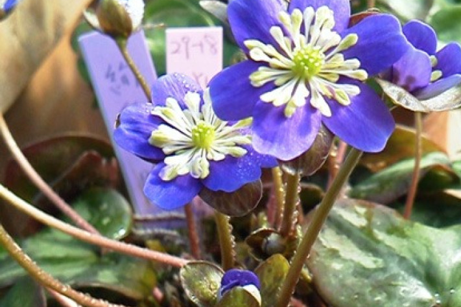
Query: how far apart the pale lavender tag seen at [119, 97] and the hairy flower stem seen at [416, 167]
A rough figure will do.
Result: approximately 8 cm
Query: how far apart the glossy green leaf seen at [394, 179] and the purple hepatica flower seen at [307, 67]
A rough figure will do.
Result: approximately 10 cm
Query: how far apart the spot at [395, 261] and the white stamen cluster seen at [306, 61]
A rough figure will do.
Result: approximately 6 cm
Query: how far apart the spot at [183, 145] and the spot at [227, 82]
A rough figure will do.
Result: approximately 2 cm
Query: From this vantage point, how far off is the glossy green leaf seen at [394, 179]? A rough figure will do.
Result: approximately 28 cm
